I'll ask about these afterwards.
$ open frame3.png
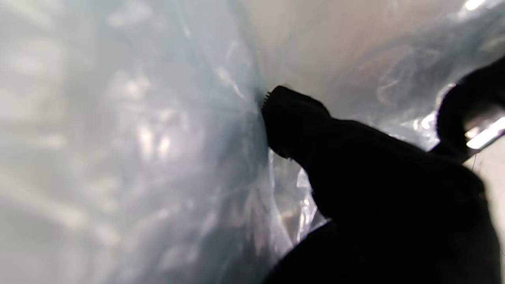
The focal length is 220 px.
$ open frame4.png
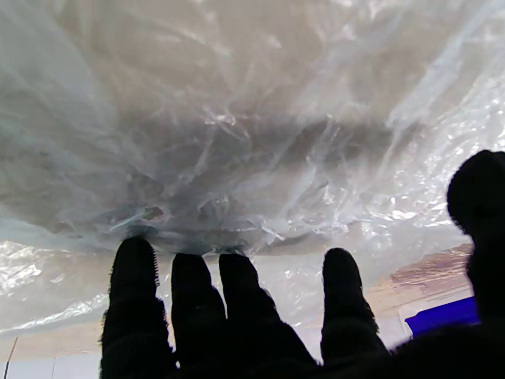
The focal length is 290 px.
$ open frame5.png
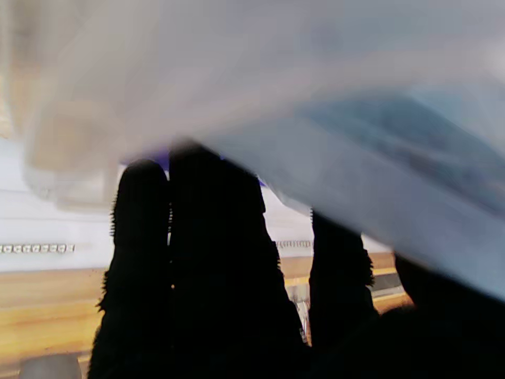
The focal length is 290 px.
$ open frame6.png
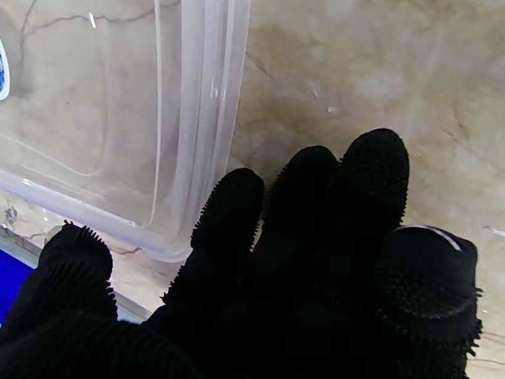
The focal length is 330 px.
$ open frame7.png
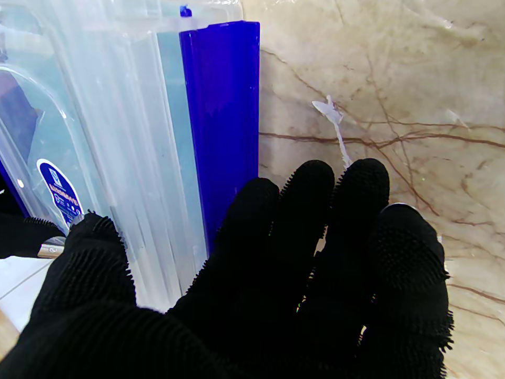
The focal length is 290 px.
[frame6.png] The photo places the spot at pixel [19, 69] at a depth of 5.0 inches.
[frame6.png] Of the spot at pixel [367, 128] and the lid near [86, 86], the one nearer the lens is the spot at pixel [367, 128].
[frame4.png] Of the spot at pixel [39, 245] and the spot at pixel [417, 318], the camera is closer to the spot at pixel [39, 245].
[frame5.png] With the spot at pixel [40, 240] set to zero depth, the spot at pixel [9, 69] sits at -5.7 inches.
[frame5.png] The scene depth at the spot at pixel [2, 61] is 5.5 inches.
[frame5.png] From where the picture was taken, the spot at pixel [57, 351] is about 11.2 inches away.
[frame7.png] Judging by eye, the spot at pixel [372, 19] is 3.8 inches from the camera.
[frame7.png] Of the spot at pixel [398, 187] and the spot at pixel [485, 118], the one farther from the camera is the spot at pixel [398, 187].
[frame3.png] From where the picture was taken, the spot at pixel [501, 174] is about 24.9 inches away.
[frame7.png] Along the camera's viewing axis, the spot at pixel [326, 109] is 4.6 inches out.
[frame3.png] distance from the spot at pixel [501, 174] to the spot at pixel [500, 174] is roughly 0.1 inches
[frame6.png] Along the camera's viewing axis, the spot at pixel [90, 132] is 5.3 inches out.
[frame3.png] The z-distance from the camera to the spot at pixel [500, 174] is 24.9 inches.
